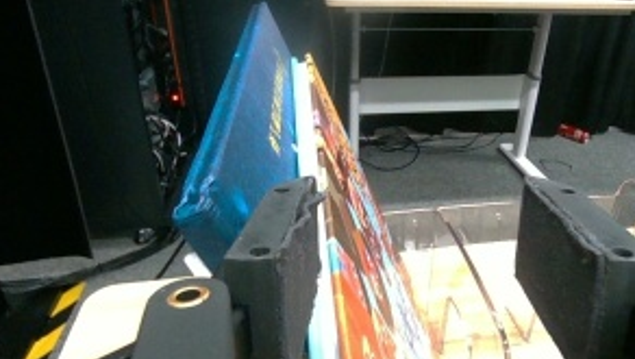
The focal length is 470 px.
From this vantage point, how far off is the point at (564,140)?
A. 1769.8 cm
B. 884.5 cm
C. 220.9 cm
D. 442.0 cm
C.
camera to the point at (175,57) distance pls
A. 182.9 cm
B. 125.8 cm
A.
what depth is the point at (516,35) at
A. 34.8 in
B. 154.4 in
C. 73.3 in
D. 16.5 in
C.
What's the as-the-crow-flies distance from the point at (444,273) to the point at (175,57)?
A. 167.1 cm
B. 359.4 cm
A.
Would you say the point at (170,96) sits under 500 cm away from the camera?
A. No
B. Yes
B.
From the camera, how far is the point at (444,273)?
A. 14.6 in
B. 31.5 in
A.
